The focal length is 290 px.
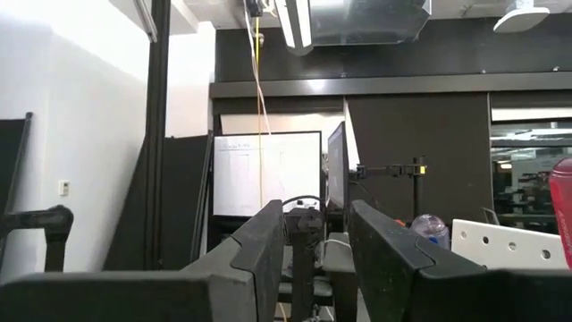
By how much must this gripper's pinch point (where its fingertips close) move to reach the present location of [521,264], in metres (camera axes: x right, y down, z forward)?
(0.172, 0.063, 0.118)

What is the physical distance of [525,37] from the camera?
314.5cm

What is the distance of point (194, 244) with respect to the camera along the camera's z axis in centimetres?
277.3

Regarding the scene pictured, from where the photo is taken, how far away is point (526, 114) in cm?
311.5

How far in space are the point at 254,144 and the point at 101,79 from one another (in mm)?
1582

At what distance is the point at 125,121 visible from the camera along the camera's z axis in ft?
9.695

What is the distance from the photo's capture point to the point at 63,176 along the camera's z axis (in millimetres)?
2390

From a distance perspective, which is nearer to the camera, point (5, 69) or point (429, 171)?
point (5, 69)

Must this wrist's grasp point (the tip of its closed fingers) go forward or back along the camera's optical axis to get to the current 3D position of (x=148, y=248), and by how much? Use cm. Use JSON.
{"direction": "forward", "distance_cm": 54.1}

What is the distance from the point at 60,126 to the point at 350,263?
2.590 metres

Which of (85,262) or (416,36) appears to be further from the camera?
(416,36)

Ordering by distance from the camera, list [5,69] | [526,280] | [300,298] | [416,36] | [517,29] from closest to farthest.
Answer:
1. [526,280]
2. [300,298]
3. [517,29]
4. [5,69]
5. [416,36]

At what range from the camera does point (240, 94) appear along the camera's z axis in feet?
11.204

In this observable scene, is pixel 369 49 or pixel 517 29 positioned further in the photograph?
pixel 369 49

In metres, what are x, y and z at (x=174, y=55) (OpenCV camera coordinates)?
(-1.379, -1.259, 3.413)

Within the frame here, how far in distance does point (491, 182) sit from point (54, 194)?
4.108 m

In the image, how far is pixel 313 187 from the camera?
9.848 feet

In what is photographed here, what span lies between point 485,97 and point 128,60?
3.851 metres

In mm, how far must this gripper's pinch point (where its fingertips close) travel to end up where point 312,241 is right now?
522

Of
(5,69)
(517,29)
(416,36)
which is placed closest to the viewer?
(517,29)

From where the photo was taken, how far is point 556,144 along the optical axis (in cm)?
306.2

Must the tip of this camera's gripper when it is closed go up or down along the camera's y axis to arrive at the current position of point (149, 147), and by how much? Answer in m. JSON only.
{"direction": "up", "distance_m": 0.051}

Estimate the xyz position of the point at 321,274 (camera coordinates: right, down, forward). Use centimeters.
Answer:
(10.5, 39.2, 100.8)

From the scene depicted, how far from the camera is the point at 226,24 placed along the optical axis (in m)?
3.570

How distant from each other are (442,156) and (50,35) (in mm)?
3808

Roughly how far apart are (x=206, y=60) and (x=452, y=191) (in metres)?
3.138

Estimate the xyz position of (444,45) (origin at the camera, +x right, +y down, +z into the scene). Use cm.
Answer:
(172.8, -130.9, 324.1)
